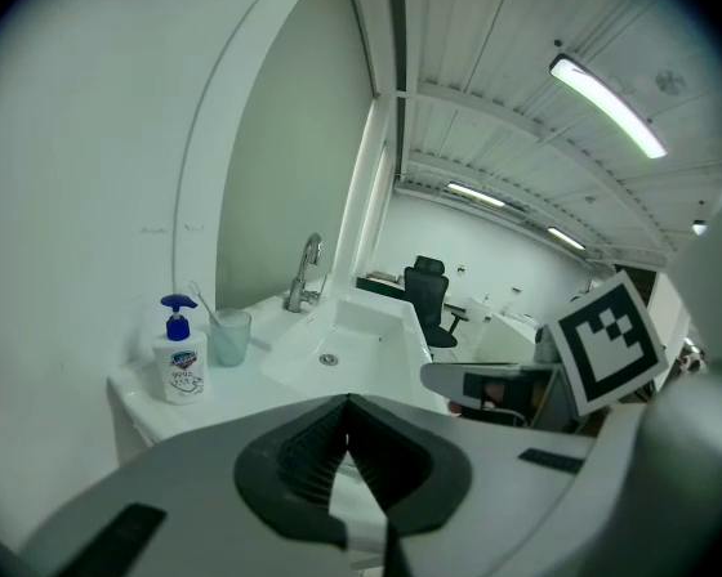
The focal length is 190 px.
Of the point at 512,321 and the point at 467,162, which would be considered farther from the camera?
the point at 467,162

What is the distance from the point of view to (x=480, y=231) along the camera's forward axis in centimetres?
403.8

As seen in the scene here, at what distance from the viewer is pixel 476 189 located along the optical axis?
325.7 cm

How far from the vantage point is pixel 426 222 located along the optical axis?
4165mm

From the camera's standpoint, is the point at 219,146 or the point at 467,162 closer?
the point at 219,146

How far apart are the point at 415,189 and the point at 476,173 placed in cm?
140.1

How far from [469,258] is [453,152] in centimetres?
230.3

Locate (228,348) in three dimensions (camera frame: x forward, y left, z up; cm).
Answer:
(29.4, 23.6, -10.5)

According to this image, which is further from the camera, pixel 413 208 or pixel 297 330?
pixel 413 208

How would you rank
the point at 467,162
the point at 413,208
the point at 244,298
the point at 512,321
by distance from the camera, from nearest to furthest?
the point at 244,298
the point at 512,321
the point at 467,162
the point at 413,208

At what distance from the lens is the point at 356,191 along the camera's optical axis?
1733 mm

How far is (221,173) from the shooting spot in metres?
0.270

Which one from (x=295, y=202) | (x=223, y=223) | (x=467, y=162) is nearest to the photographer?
(x=223, y=223)

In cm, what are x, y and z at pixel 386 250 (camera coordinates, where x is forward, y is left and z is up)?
(434.1, -56.6, 85.7)

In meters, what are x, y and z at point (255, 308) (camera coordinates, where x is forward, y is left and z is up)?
(0.467, 0.275, -0.050)

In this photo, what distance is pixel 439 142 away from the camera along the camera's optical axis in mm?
2591

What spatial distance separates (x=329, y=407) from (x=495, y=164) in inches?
154.38

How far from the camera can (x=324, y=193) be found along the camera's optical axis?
120.1 centimetres

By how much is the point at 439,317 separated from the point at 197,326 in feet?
6.726

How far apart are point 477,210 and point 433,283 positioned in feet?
10.441

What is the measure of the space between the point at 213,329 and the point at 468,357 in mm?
2920

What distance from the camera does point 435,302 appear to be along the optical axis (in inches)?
78.09

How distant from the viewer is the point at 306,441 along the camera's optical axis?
6.4 centimetres
